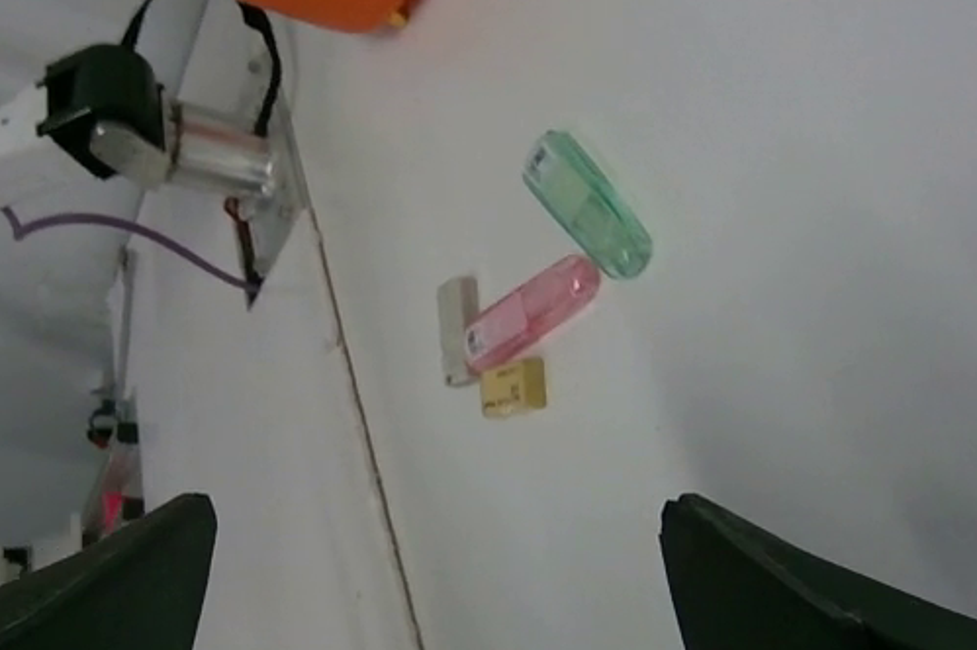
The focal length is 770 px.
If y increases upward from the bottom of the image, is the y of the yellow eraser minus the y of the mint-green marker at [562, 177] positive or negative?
Negative

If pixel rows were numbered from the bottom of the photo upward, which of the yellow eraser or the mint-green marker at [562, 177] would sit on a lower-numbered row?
The yellow eraser

